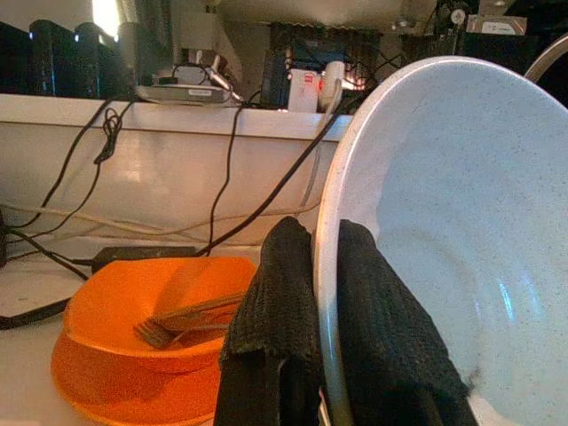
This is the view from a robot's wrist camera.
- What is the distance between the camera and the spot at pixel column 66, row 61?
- 537 mm
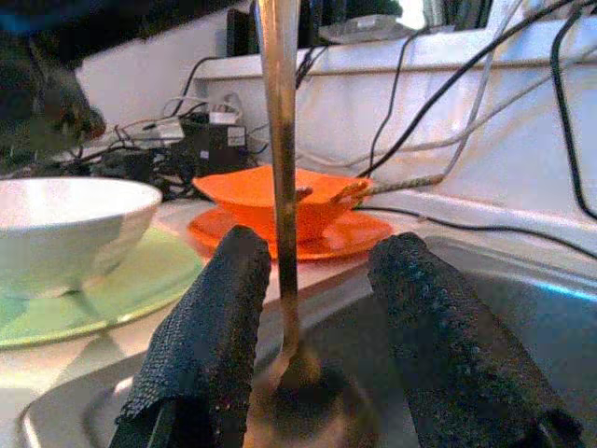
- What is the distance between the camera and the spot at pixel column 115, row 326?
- 245 mm
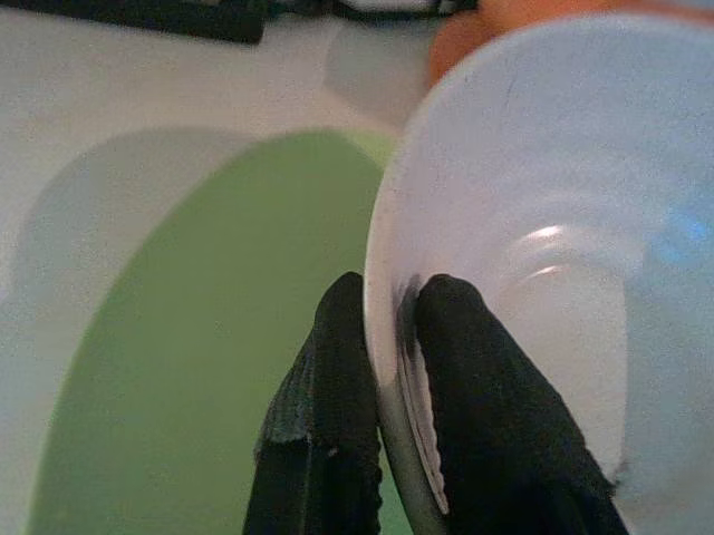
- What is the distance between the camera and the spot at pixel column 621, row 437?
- 125 mm
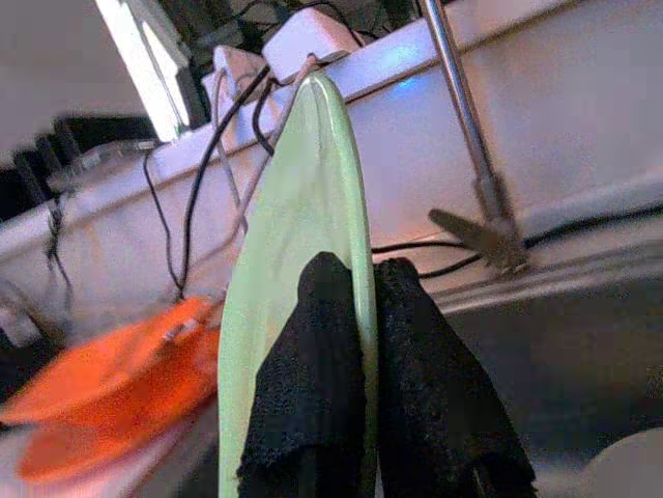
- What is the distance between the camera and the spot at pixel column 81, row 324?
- 637 mm
